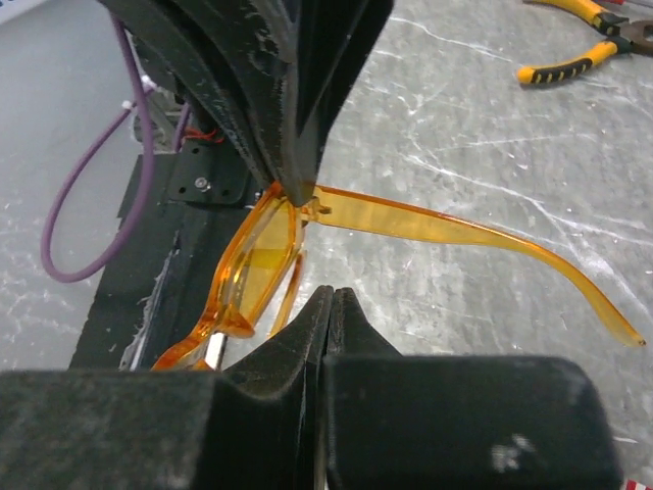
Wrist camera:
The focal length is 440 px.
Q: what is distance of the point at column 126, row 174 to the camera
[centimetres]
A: Approximately 41 cm.
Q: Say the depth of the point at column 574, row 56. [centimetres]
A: Approximately 37 cm.
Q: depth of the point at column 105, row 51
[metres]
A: Approximately 0.49 m.
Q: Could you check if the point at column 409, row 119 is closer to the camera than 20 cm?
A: No.
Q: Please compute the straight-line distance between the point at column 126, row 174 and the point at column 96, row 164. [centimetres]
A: Approximately 4 cm.
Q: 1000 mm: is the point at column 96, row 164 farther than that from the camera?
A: No.
